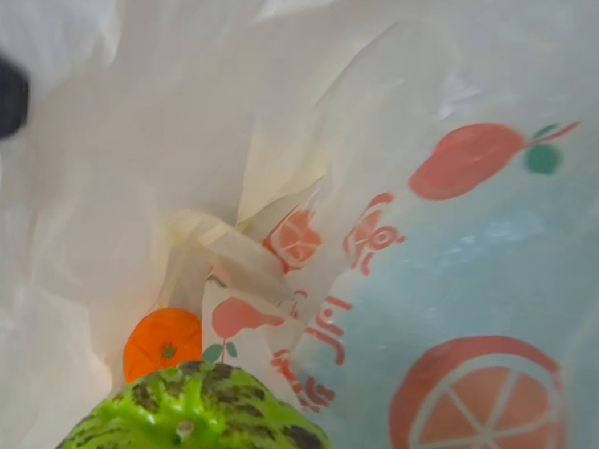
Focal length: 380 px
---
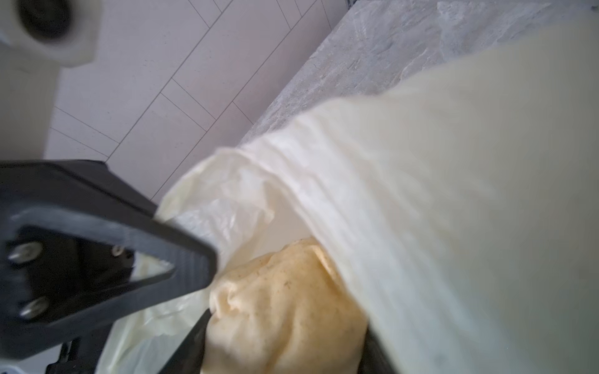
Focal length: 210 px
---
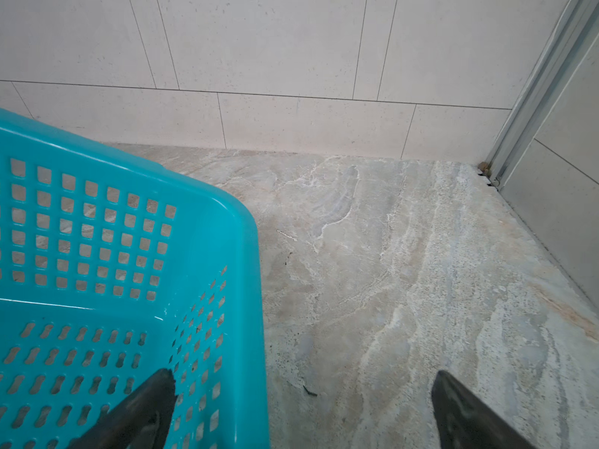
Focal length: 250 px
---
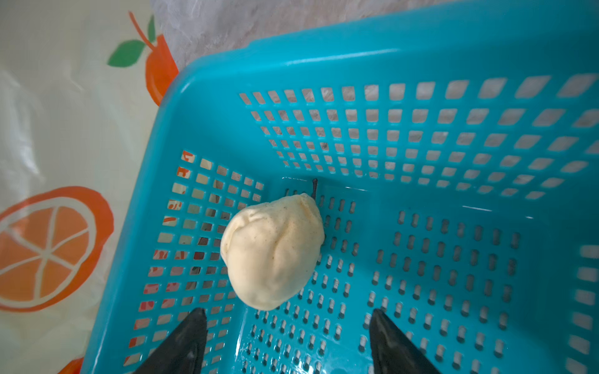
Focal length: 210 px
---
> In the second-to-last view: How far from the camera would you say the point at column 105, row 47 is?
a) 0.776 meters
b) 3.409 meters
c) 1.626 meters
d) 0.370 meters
d
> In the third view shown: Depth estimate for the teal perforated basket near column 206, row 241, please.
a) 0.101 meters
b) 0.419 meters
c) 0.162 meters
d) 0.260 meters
c
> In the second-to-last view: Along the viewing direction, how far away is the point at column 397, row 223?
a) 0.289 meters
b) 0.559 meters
a
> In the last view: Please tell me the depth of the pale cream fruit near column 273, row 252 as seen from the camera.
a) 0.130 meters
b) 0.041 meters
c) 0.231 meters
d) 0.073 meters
a
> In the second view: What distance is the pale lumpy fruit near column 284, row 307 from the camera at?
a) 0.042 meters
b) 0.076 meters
b
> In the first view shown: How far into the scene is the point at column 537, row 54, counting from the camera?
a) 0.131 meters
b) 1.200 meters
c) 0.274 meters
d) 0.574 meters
a
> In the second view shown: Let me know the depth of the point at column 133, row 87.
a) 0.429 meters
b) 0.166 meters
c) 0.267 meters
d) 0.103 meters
a
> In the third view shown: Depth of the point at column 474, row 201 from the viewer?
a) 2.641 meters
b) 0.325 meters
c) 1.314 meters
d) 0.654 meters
b
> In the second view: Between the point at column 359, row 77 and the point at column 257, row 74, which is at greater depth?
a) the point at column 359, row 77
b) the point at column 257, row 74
b
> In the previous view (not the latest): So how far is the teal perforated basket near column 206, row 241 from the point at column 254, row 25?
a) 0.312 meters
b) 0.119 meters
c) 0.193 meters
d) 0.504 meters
a
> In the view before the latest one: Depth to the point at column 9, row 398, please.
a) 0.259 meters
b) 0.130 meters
b
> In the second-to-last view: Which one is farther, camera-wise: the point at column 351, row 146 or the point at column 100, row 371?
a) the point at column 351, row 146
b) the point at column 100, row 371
a
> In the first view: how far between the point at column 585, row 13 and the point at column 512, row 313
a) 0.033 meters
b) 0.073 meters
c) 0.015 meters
b
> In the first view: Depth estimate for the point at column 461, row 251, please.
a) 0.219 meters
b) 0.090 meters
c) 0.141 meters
c
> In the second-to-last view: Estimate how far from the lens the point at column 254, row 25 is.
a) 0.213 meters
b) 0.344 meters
b
